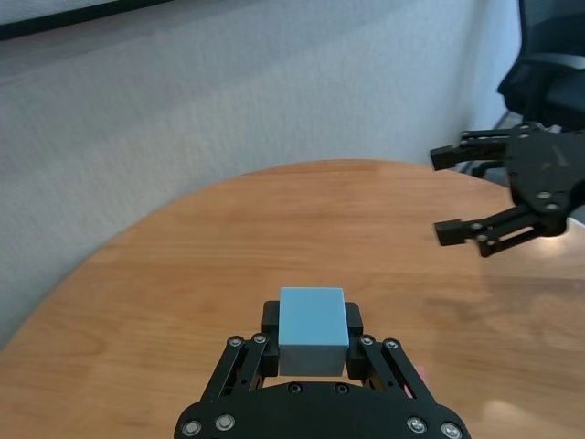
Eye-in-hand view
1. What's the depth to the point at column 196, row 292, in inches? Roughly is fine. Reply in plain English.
I'd estimate 15 inches.
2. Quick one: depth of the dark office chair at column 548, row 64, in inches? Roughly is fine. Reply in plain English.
Roughly 47 inches from the viewpoint.
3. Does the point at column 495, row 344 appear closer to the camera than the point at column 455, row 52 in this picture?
Yes.
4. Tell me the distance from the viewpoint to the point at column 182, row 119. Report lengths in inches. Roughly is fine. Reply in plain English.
About 20 inches.
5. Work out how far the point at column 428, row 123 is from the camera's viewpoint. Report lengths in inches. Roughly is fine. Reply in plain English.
Close to 48 inches.
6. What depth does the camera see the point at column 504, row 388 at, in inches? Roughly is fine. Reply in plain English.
10 inches, roughly.
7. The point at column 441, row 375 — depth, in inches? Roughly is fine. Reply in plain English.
Approximately 10 inches.
